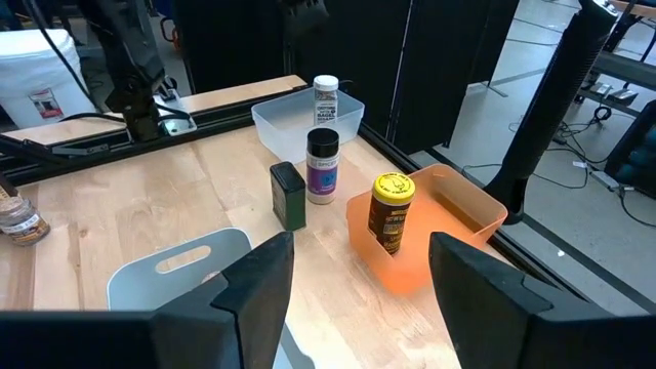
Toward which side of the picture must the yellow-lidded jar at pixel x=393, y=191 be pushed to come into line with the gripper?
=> Left.
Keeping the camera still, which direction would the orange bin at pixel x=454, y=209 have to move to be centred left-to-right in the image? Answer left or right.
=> Left.
